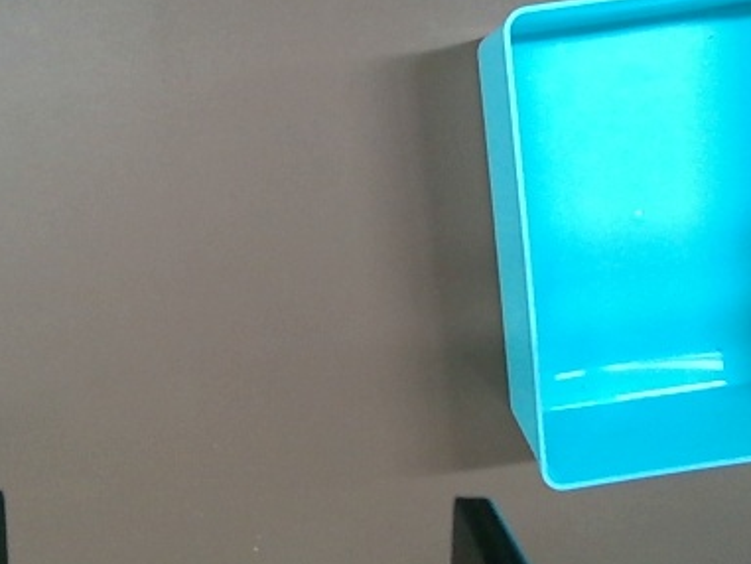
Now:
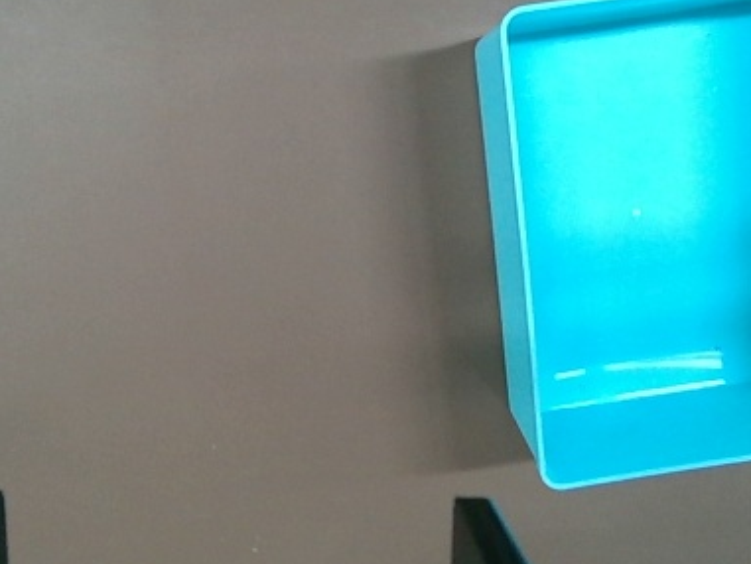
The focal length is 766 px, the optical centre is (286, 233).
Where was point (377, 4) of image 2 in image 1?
[380, 4]
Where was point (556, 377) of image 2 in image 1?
[558, 378]
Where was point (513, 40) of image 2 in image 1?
[516, 40]
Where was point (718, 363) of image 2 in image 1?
[719, 364]
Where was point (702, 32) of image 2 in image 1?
[705, 33]
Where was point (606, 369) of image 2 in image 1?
[607, 370]
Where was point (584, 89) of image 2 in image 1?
[586, 90]
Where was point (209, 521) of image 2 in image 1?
[210, 521]
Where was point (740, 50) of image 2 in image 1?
[742, 51]
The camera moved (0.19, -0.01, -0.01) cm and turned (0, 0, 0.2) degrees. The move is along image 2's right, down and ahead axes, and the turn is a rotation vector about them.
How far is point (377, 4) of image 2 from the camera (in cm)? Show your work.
In image 1: (380, 4)
Lens distortion: small
With the camera's turn undone = (380, 4) rotated by (0, 0, -0.2) degrees = (379, 4)
Disparity in x = 379 - 377 = 2 px, too small to triangulate
Estimated depth ≈ 57.8 cm
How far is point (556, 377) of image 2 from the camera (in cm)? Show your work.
In image 1: (558, 378)
Lens distortion: small
With the camera's turn undone = (558, 378) rotated by (0, 0, -0.2) degrees = (559, 377)
Disparity in x = 559 - 556 = 3 px, too small to triangulate
Estimated depth ≈ 62.7 cm
